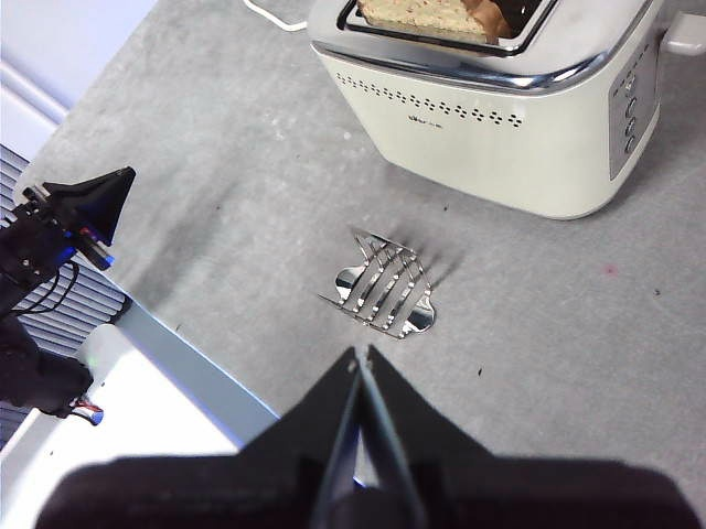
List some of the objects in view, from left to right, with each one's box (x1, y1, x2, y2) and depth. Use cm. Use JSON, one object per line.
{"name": "cream toaster", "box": [308, 0, 706, 219], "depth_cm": 30.8}
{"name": "metal pastry blender", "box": [320, 228, 436, 338], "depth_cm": 47.2}

